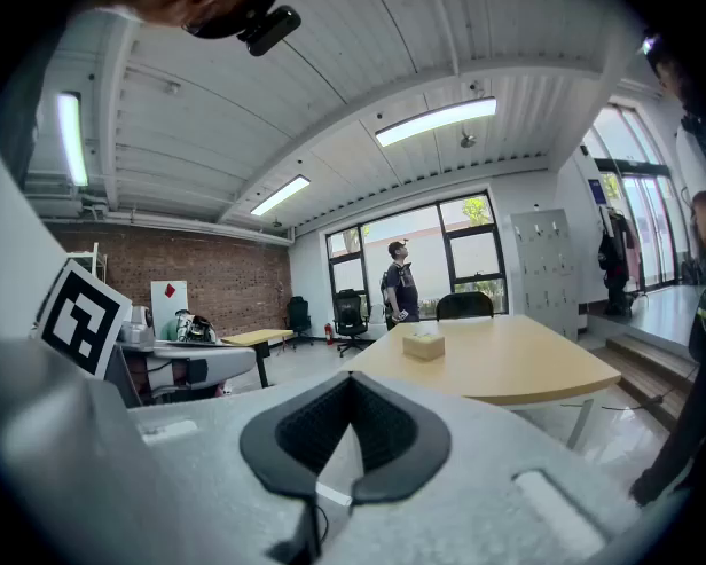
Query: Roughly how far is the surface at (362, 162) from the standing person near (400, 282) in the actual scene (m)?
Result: The distance is about 1.602 m.
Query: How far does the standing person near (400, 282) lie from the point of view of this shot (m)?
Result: The depth is 1.721 m.
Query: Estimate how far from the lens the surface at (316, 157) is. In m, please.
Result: The camera is 1.767 m from the surface at (316, 157).
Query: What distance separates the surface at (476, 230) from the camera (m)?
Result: Depth: 2.335 m.
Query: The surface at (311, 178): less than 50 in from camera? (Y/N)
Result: N
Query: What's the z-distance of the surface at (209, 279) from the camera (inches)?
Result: 95.3 in from the camera.
